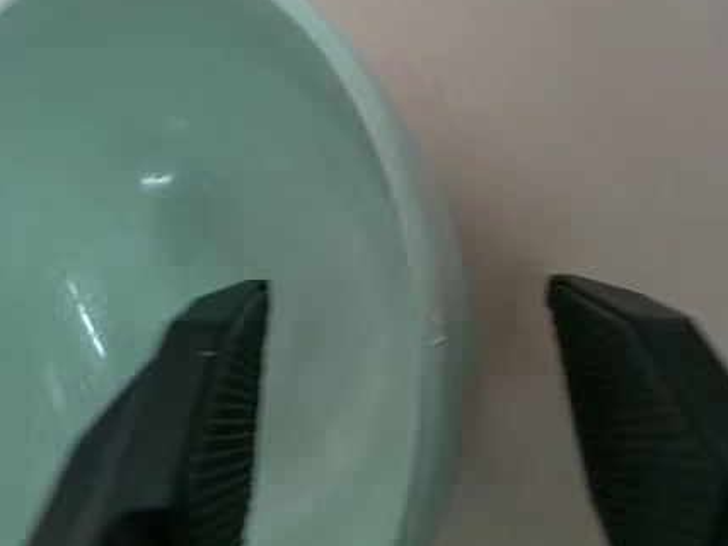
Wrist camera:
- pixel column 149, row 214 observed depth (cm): 15.7
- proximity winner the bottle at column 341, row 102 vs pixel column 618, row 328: Not in this picture
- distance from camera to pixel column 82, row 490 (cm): 6.3
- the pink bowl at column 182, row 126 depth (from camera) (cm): Pink bowl not visible
